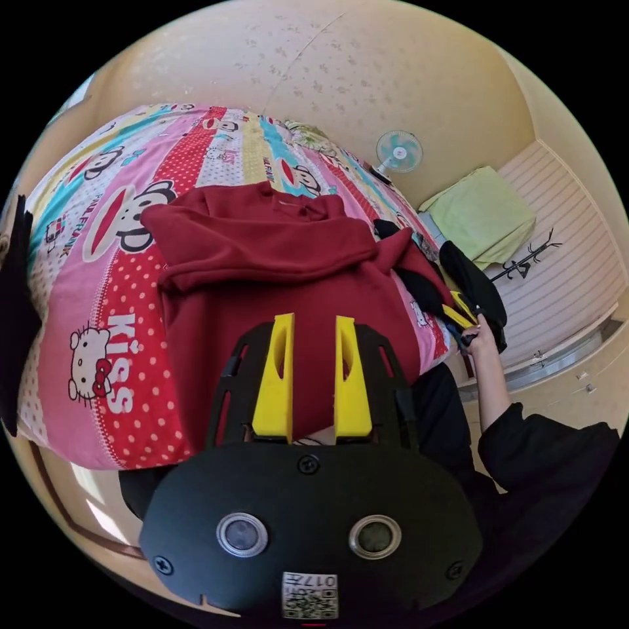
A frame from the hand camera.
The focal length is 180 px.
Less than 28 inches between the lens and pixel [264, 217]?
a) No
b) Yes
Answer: b
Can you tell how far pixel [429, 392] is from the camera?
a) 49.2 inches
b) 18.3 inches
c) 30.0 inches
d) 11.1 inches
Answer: b
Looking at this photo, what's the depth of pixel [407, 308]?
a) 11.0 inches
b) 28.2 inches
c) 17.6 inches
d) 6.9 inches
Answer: c
